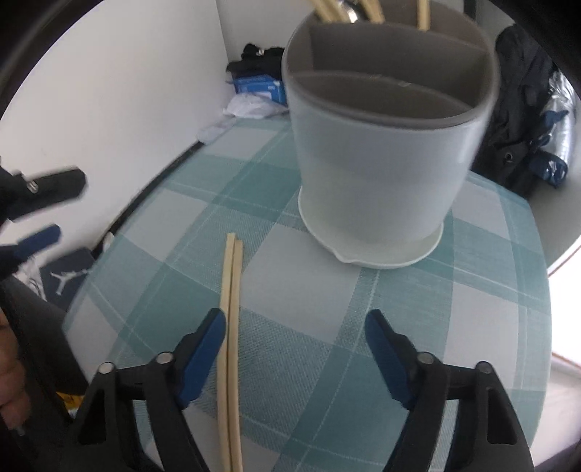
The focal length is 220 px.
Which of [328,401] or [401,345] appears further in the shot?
[328,401]

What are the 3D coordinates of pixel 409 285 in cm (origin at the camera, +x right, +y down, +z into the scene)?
(7.9, 2.3, 14.3)

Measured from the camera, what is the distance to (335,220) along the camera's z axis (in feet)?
0.421

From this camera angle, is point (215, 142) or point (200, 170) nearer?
point (200, 170)

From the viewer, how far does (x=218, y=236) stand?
0.180m

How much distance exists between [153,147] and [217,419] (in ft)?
3.473

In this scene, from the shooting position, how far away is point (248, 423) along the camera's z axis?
0.336 ft

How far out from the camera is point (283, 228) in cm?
17.9

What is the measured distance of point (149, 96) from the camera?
0.618 m

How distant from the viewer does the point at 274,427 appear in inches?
3.96

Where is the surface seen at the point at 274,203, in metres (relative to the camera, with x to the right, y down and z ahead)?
(-0.019, -0.043, 0.195)

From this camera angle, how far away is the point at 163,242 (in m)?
0.181

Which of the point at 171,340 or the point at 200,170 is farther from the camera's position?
the point at 200,170

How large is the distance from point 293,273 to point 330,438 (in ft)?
0.370

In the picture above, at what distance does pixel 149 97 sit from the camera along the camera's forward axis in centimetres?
61.9

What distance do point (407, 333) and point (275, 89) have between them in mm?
1253

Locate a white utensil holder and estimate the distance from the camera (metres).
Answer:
(378, 174), 0.085 metres

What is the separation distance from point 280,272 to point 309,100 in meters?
0.112
